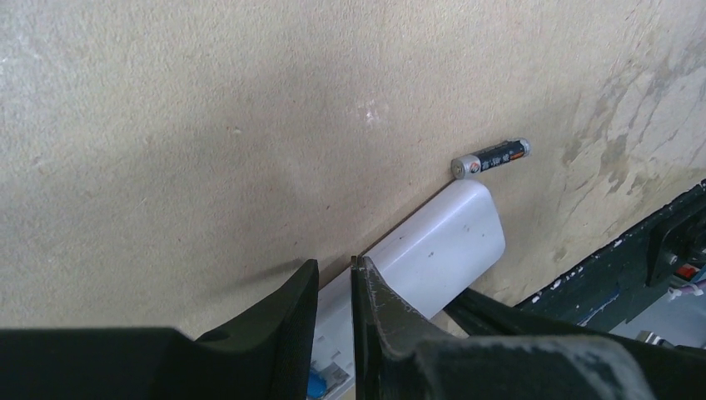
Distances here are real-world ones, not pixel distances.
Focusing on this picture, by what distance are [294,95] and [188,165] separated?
4.2cm

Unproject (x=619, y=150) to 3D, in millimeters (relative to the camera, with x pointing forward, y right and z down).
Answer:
(232, 172, -35)

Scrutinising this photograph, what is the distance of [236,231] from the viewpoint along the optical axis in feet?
0.438

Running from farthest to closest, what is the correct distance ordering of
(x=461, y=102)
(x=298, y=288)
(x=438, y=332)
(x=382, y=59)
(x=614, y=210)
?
(x=614, y=210) → (x=461, y=102) → (x=382, y=59) → (x=298, y=288) → (x=438, y=332)

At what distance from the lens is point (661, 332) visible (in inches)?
16.72

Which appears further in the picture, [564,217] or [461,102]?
[564,217]

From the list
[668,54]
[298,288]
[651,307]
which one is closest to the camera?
[298,288]

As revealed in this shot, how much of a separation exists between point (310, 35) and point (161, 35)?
0.044 m

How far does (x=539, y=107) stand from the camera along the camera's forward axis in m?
0.181

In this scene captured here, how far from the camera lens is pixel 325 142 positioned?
0.444 ft

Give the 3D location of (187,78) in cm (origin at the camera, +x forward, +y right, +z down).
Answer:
(10.7, -5.1, -3.7)

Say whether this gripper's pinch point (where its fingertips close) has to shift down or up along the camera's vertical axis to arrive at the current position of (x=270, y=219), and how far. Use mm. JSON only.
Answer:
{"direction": "up", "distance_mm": 18}

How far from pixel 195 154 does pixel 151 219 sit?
2.6 cm

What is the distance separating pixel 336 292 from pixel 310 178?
5.2cm

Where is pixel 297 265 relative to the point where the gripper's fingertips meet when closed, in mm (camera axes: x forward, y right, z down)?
(4, -18, 2)

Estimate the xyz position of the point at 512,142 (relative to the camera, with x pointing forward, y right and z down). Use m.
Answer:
(0.176, 0.076, -0.030)

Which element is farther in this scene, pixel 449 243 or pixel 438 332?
pixel 449 243

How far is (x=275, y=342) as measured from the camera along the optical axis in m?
0.071

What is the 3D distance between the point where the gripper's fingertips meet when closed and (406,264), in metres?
0.031

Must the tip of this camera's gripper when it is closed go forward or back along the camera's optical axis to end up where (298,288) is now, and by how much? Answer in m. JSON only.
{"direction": "back", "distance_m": 0.042}

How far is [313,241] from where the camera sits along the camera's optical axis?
151 millimetres

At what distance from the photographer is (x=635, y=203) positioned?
27.4 cm

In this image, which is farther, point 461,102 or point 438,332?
point 461,102

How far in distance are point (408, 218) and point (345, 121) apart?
0.186 feet

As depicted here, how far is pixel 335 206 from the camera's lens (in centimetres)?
14.9

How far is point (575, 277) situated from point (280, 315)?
264 millimetres

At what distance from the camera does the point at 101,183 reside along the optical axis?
0.107m
